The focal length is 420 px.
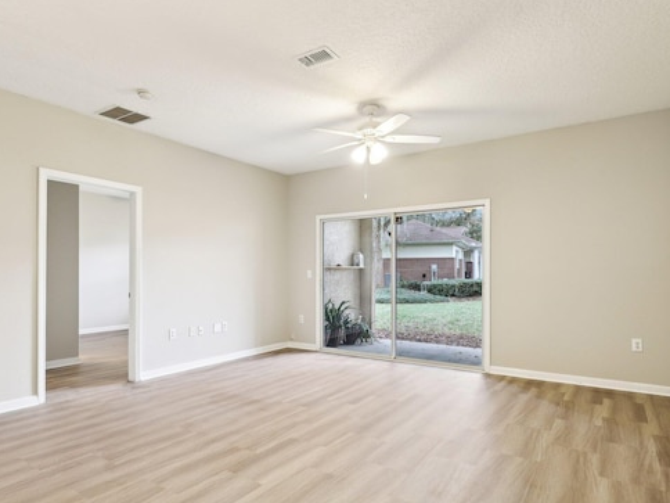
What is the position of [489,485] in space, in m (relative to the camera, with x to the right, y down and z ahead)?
(0.87, 1.32, 2.33)

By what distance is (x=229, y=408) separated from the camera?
3681mm

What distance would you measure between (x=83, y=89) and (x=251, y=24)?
6.22 feet

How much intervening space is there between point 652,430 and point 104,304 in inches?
359

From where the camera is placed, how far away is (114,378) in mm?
4743

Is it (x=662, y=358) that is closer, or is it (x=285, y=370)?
(x=662, y=358)

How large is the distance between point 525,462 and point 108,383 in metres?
4.19

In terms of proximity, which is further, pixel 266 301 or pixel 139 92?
pixel 266 301

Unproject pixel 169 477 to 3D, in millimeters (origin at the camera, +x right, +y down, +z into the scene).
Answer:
(-978, 1334, 2404)

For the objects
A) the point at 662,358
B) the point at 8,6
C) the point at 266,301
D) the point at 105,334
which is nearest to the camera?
the point at 8,6

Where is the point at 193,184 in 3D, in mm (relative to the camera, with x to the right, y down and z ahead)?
(-1829, -846, 5381)

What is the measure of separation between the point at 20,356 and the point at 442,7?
4390 millimetres

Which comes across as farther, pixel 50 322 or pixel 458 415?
pixel 50 322

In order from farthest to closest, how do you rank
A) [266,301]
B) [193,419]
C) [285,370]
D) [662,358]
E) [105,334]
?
[105,334] > [266,301] > [285,370] > [662,358] > [193,419]

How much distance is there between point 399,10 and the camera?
2.64 meters

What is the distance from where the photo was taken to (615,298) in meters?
4.38

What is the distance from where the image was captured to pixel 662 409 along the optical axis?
3677mm

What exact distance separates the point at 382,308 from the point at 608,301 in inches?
107

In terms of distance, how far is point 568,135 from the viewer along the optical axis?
4.72 meters

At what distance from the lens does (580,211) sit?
4.60m

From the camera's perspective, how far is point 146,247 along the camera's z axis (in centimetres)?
478

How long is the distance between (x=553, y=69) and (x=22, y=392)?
5322 mm

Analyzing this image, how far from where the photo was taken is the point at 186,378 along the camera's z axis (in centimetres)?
470
